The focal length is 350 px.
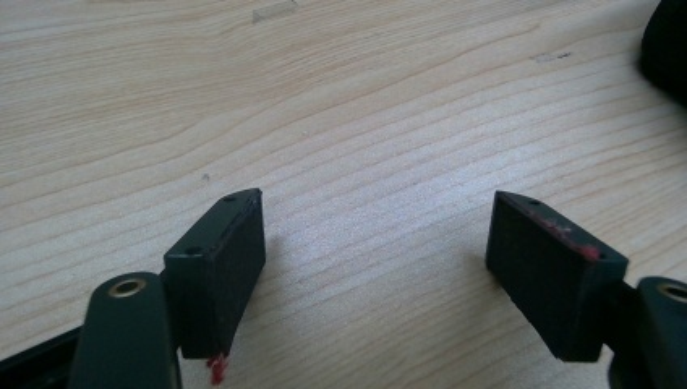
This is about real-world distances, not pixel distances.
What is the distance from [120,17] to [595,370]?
221 millimetres

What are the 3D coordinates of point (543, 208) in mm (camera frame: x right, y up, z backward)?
(47, -3, -82)

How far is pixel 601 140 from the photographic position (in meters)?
0.131

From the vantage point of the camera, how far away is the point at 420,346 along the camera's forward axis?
96mm

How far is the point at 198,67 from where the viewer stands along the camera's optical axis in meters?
0.148

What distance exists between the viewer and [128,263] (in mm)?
107

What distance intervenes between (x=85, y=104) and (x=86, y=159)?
0.092 ft

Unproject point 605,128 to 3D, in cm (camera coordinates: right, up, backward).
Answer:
(10.0, 2.5, -13.3)

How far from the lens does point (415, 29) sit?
161 millimetres

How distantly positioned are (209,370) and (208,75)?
0.370ft

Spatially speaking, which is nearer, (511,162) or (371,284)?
(371,284)

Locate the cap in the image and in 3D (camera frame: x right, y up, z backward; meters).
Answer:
[668,41], at (0.124, 0.059, -0.134)

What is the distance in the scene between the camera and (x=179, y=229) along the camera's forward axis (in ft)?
0.369

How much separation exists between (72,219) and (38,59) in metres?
0.086

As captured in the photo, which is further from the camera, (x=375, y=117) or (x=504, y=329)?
(x=375, y=117)

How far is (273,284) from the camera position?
10.4 centimetres

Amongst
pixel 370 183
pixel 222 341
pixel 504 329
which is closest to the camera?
pixel 222 341

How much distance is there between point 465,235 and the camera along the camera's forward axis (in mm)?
112
